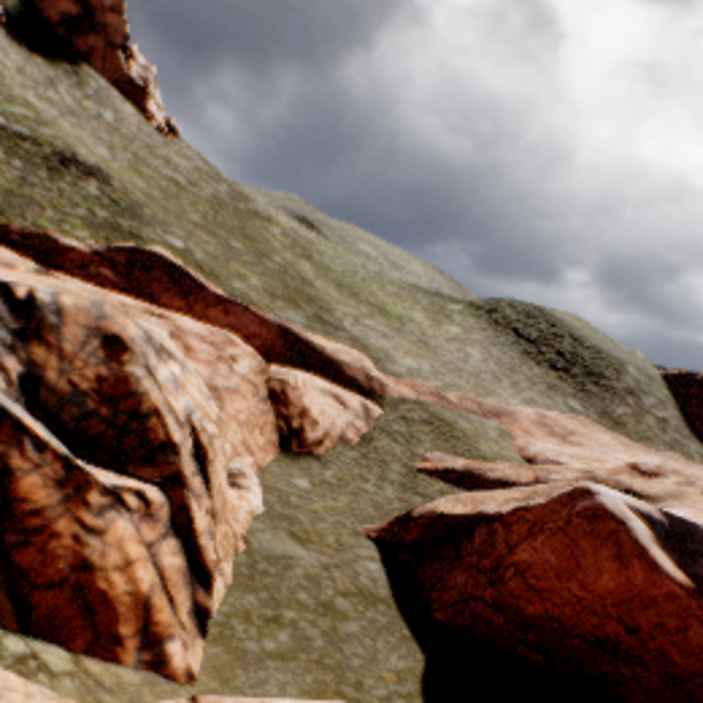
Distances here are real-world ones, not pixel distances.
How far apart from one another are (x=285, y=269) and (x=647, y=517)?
35329mm

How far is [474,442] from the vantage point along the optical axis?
37.6 meters

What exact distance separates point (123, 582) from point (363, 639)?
729 cm

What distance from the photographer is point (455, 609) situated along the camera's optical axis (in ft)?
78.4

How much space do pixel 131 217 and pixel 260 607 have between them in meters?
31.5

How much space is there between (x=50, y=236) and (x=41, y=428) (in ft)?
76.1

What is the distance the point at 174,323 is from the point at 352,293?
26648 millimetres

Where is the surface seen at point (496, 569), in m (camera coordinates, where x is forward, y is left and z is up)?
(23.82, -4.16, -6.27)

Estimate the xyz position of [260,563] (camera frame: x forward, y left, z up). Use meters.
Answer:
(23.41, 2.48, -5.95)

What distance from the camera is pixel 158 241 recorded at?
47.2 metres

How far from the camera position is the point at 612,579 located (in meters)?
21.5

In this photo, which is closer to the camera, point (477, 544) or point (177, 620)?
point (177, 620)

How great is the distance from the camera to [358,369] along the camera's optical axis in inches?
1545

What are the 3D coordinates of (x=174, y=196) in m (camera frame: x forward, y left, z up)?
(58.05, 10.98, 9.21)

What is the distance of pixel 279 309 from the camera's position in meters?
46.4

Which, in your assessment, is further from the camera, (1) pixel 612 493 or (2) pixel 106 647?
(1) pixel 612 493

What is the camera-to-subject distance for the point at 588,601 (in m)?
22.0

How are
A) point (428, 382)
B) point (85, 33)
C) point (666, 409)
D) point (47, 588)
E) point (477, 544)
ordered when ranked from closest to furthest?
point (47, 588) < point (477, 544) < point (428, 382) < point (666, 409) < point (85, 33)

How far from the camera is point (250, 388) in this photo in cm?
3074

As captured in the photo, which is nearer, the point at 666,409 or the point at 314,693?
the point at 314,693

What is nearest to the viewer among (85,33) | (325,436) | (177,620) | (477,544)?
(177,620)

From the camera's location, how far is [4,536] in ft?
50.8

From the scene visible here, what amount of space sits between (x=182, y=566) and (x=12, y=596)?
4314mm
